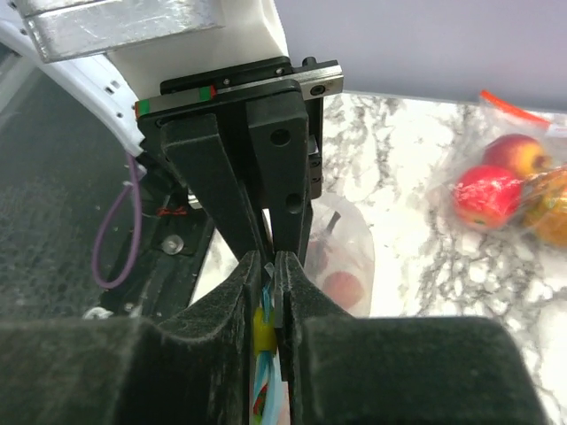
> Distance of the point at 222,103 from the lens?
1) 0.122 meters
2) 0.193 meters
1
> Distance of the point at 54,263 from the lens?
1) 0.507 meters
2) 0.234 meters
1
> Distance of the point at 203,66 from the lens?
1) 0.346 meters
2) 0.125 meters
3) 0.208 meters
2
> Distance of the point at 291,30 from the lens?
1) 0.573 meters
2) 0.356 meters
1
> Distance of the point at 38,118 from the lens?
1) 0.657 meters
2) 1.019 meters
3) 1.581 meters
1
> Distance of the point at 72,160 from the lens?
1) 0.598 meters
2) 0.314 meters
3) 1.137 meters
1
